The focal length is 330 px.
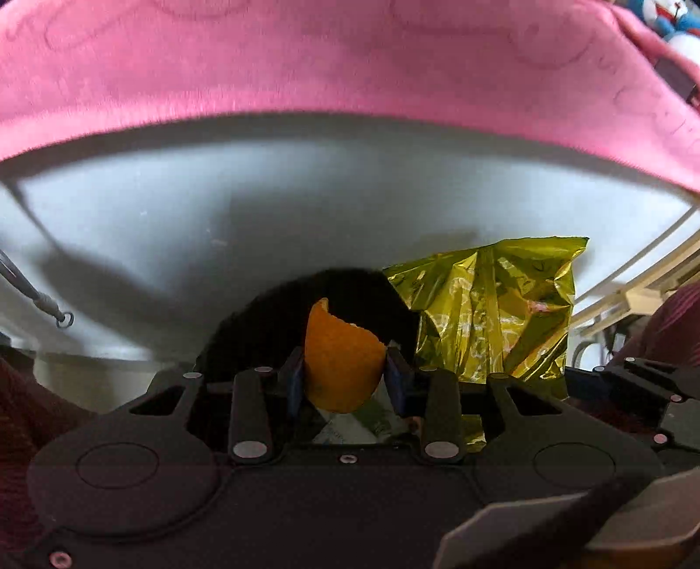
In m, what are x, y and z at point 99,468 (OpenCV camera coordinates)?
(-0.049, 0.038, 0.042)

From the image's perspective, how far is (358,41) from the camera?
106 mm

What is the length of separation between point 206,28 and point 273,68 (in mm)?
34

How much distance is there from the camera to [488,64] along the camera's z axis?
0.115 meters

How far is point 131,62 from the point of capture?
0.306 feet

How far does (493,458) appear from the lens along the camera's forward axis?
54 mm

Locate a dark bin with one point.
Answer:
[271, 324]

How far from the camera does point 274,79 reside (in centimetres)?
11.6

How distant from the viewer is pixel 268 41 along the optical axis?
0.102 m

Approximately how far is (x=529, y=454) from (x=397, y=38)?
144 millimetres

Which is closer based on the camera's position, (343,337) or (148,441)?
(148,441)

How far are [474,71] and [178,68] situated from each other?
12.9 centimetres

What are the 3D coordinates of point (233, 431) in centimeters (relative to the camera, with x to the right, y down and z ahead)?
(-2.6, 3.5, 6.5)

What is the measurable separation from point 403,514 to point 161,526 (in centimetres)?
4.0

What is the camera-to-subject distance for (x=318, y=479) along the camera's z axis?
0.169ft

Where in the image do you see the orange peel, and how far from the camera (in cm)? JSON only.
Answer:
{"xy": [344, 363], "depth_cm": 12.3}

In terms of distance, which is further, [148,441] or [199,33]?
[199,33]

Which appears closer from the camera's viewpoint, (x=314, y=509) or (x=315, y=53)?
(x=314, y=509)

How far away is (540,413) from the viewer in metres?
0.072
